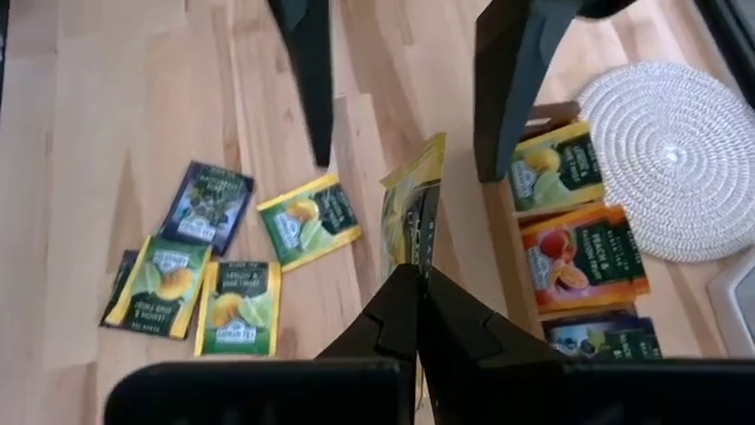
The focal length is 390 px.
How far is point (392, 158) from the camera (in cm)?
35.8
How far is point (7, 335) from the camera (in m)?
0.315
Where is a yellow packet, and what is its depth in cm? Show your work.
Position in the image: (308, 216)
Edges: (270, 239), (349, 204)
Span in the image = √((349 - 270)² + (239 - 204)²) = 86 px
Real span ≈ 7.5 cm
Depth = focal length · real span / span in the image = 390 · 7.5 / 86 = 34.0 cm
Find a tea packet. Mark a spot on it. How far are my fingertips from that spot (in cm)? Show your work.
Where the fingertips would meet: pixel (421, 278), depth ≈ 10.9 cm
Tea packet: pixel (237, 331), depth ≈ 31.1 cm
Ahead = object depth - fingertip depth = 31.1 - 10.9 = 20.2 cm
Right of the fingertips ≈ -12.9 cm
Down from the fingertips ≈ 7.8 cm
Straight-line distance = √(ahead² + right² + down²) = √(20.2² + (-12.9)² + 7.8²) = 25.2 cm
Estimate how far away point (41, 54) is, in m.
0.390
